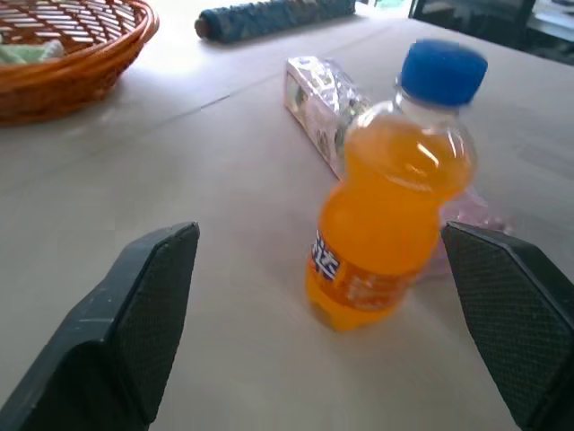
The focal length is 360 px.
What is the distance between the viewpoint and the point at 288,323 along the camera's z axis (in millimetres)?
201

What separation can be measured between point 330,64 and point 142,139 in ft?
0.651

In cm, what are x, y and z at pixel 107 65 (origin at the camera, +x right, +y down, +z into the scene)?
(-16.4, -13.9, 32.0)

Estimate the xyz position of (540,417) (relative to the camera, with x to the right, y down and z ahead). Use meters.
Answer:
(0.046, 0.037, 0.064)

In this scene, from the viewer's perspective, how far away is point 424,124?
128 millimetres

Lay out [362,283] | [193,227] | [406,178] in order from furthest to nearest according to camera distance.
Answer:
[362,283]
[406,178]
[193,227]

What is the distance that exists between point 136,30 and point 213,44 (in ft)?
0.609

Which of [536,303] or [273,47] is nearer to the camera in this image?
[536,303]

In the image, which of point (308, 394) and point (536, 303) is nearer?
point (536, 303)

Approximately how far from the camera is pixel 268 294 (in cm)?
21.3

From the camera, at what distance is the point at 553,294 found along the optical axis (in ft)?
0.207

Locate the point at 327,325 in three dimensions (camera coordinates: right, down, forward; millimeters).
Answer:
(23, 62, 202)

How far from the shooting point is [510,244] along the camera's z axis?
76 mm

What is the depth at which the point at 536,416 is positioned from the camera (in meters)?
0.064

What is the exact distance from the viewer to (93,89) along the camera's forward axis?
1.095ft

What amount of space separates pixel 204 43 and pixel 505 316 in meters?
0.536

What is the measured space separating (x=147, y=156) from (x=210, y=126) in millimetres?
74

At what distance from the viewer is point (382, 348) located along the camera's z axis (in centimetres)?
19.5

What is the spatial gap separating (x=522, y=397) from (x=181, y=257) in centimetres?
7.9

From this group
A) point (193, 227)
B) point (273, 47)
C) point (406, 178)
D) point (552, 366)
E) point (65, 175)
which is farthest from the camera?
point (273, 47)

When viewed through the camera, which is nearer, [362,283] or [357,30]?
[362,283]

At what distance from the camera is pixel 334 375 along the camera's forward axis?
182mm

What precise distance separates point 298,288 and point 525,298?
0.158 meters
